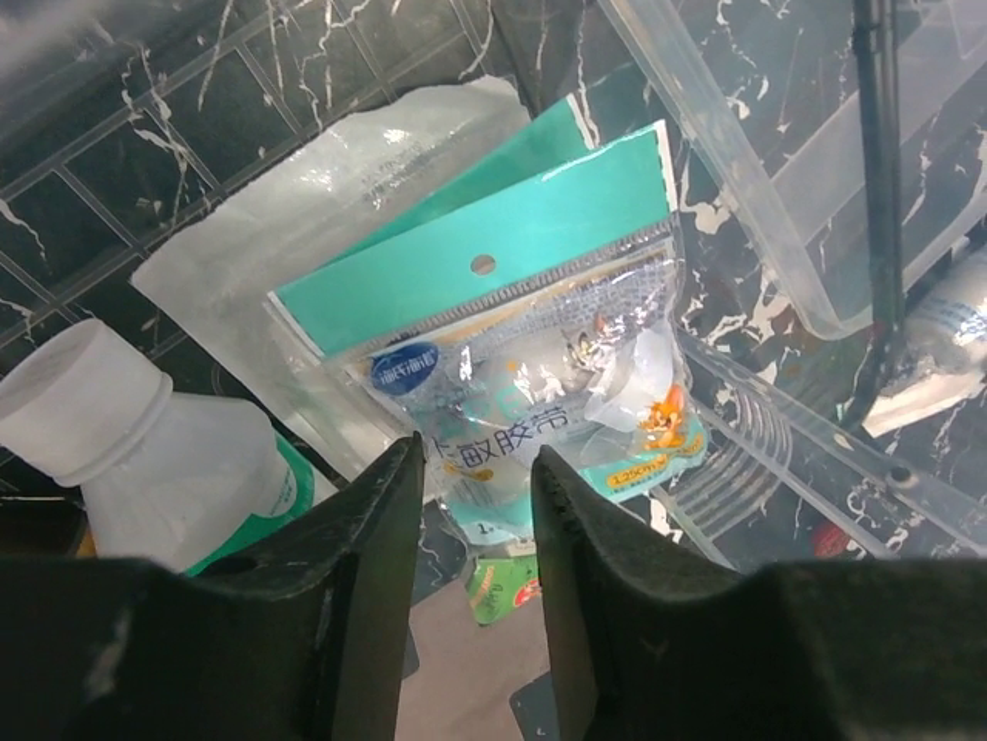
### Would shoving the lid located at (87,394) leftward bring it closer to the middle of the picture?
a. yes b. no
b. no

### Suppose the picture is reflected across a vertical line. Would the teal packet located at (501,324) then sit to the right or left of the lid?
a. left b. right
a. left

